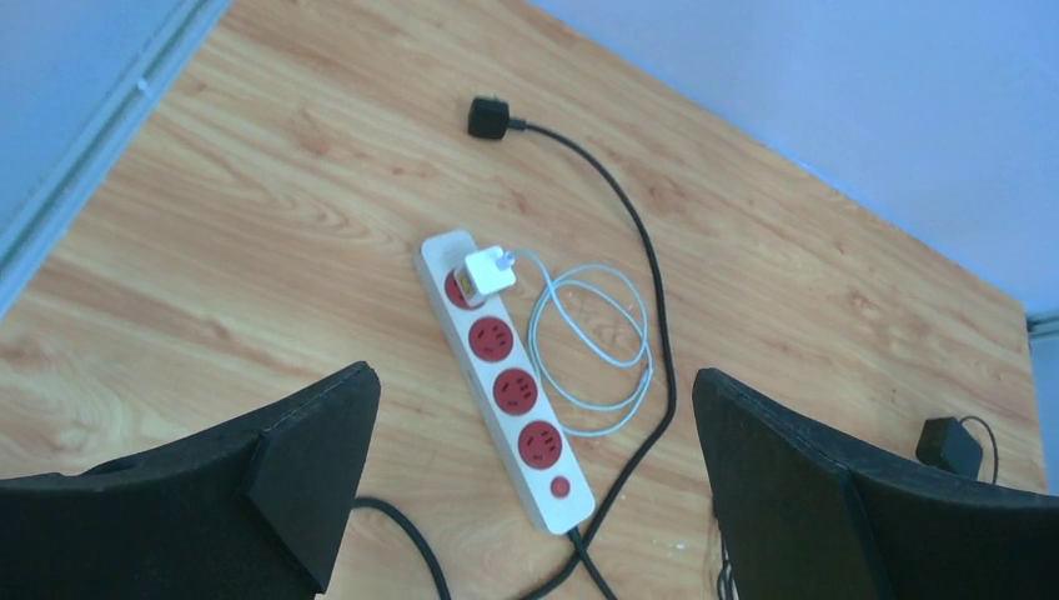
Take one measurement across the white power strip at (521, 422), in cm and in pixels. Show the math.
Actual size: about 24.9 cm
Opposite edges: (434, 236), (571, 528)
Size in the image = sqrt((571 - 434)^2 + (528 - 236)^2) = 323 px
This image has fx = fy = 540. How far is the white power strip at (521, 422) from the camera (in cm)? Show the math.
Depth = focal length * actual size / size in the image = 540 * 24.9 / 323 = 41.6 cm
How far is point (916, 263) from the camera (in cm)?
74.3
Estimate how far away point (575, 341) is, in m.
0.488
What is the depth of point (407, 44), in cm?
50.6
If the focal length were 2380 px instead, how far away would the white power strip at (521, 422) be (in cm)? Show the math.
Depth = focal length * actual size / size in the image = 2380 * 24.9 / 323 = 183.5 cm
